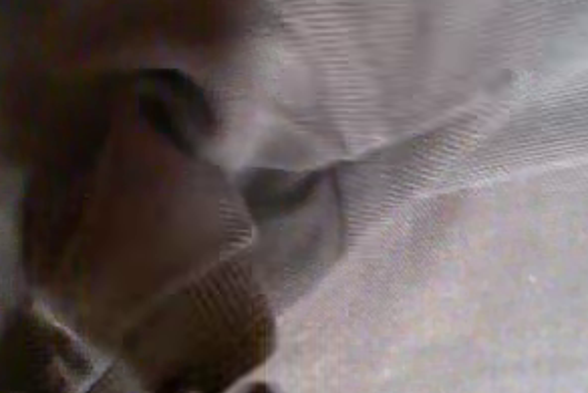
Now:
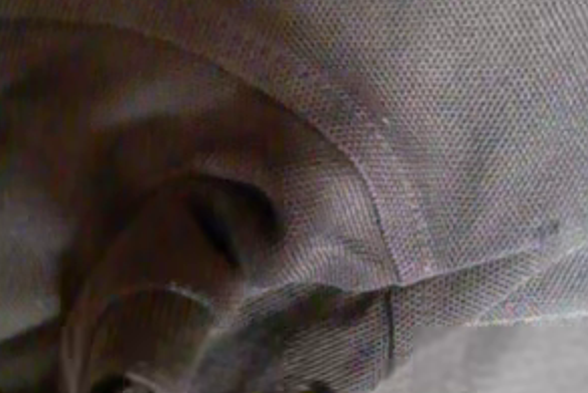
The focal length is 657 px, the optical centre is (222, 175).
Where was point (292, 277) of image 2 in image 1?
[238, 162]
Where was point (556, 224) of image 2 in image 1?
[508, 73]
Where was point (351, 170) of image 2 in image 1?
[288, 34]
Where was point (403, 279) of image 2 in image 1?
[350, 151]
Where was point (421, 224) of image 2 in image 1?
[368, 89]
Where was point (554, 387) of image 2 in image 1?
[501, 254]
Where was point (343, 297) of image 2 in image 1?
[287, 178]
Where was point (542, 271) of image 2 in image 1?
[493, 127]
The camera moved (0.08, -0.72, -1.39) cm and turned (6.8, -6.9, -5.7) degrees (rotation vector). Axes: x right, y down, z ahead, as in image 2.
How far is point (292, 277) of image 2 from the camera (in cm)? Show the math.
In image 1: (238, 162)
Lens distortion: small
Corrected for the turn = (238, 162) rotated by (-6.8, 6.9, 5.7) degrees = (315, 246)
Shift in y = 246 - 277 = -31 px
Pixels from centre = 246 - 175 = 71 px
Depth = (focal length · move down - pixels from centre · move ahead) / shift = (657 · (-0.72) - 71 · (-1.39)) / (-31) = (-473.04 - (-98.69)) / (-31) = -374.35 / (-31) = 12.1 cm
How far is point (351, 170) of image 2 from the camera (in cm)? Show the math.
In image 1: (288, 34)
Lens distortion: small
Corrected for the turn = (288, 34) rotated by (-6.8, 6.9, 5.7) degrees = (377, 123)
Shift in y = 123 - 170 = -47 px
Pixels from centre = 123 - 175 = -52 px
Depth = (focal length · move down - pixels from centre · move ahead) / shift = (657 · (-0.72) - (-52) · (-1.39)) / (-47) = (-473.04 - 72.28) / (-47) = -545.32 / (-47) = 11.6 cm
